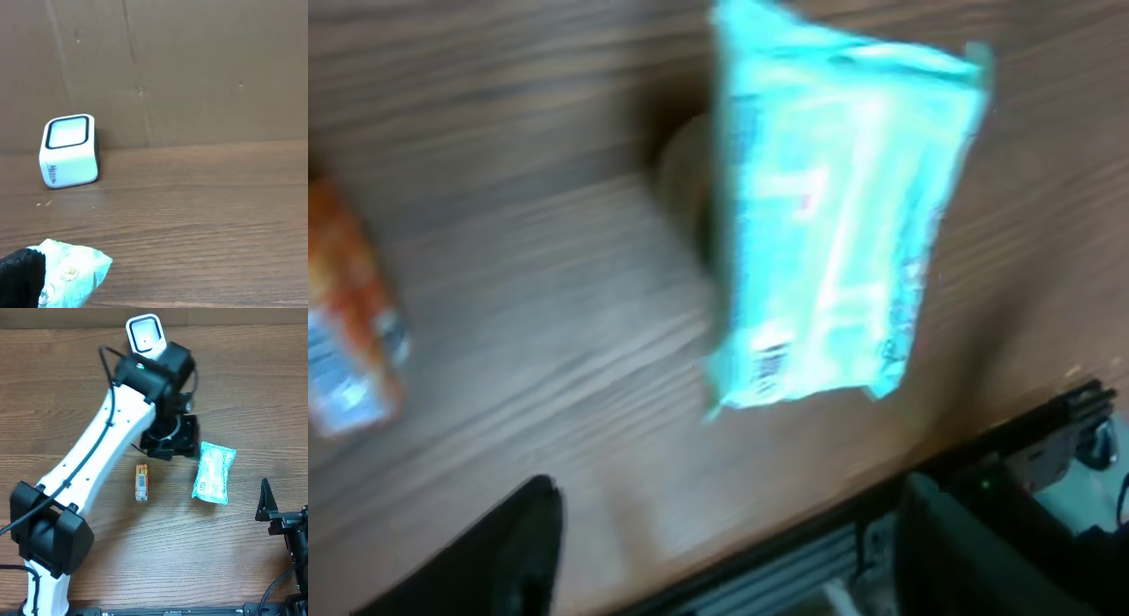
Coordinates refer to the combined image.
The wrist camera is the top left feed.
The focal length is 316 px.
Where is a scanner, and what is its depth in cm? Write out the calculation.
Pixel: (69, 152)
Endpoints: (39, 154), (96, 148)
Apparent size = sqrt((96 - 39)^2 + (154 - 148)^2) = 57 px
Physical size: about 9.2 cm
Distance = focal length * physical size / apparent size = 316 * 9.2 / 57 = 51.0 cm
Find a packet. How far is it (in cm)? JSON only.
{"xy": [66, 275], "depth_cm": 19.7}
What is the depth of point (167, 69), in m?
0.585
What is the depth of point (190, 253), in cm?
36.1
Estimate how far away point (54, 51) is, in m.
0.590
